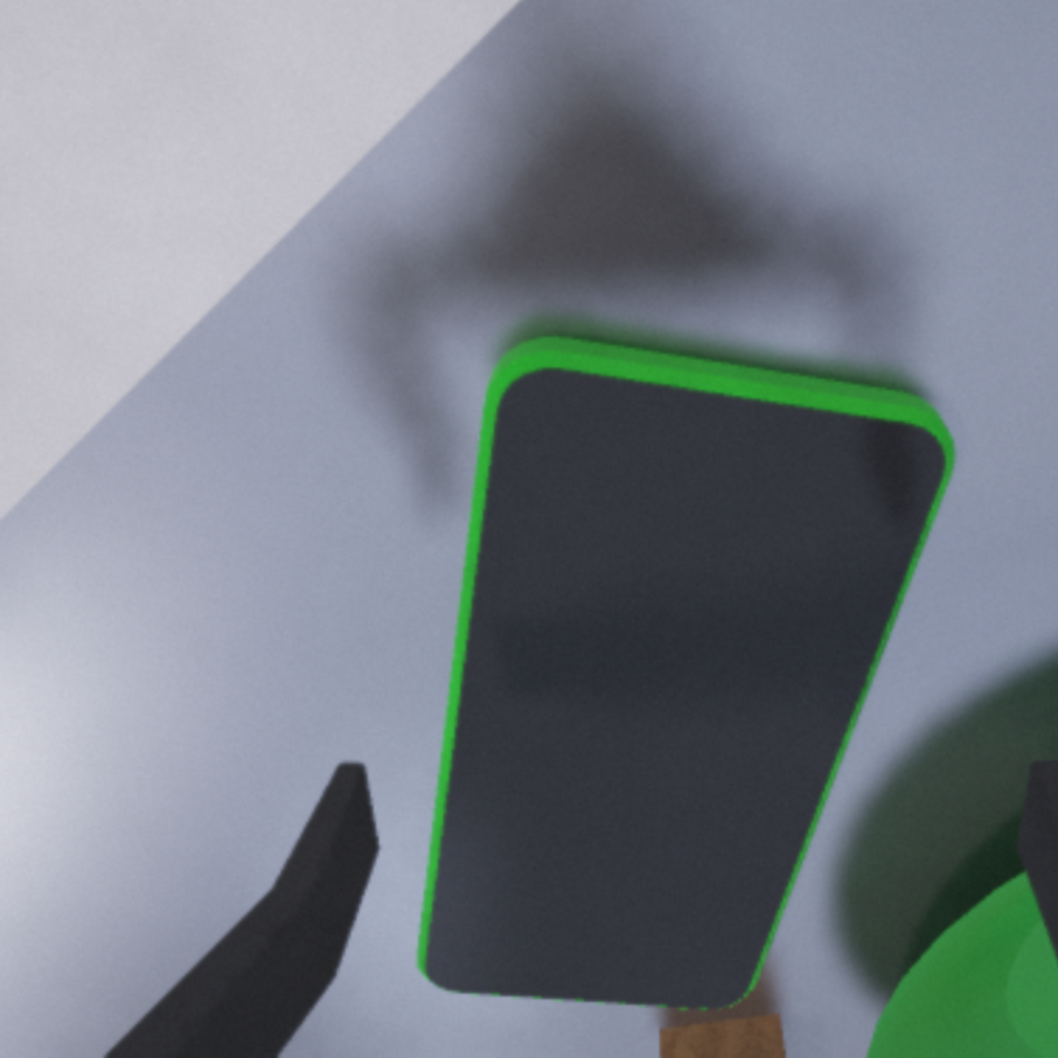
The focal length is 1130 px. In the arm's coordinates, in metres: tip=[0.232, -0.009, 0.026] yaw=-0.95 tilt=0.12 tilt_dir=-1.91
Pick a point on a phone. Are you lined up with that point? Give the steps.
Phone: pixel (660, 663)
Where the gripper would land: (680, 635)
Error right in the image ≈ -0.003 m
Error up in the image ≈ -0.006 m
Image right, in the arm's axes = (cos(yaw), sin(yaw)) = (cos(-0.95), sin(-0.95)) = (0.582, -0.813)
Image up, in the arm's axes = (-sin(yaw), cos(yaw)) = (0.813, 0.582)
Move = error right · image right + error up · image up = -0.003 · (0.582, -0.813) + (-0.006) · (0.813, 0.582) = (-0.007, -0.001) m
Target = tip + move = (0.232, -0.009) + (-0.007, -0.001) = (0.225, -0.010) m
Length of the move = √((-0.007)² + (-0.001)²) = 0.007 m
Lined up (within 0.02 m)? 0.007 < 0.02, so yes
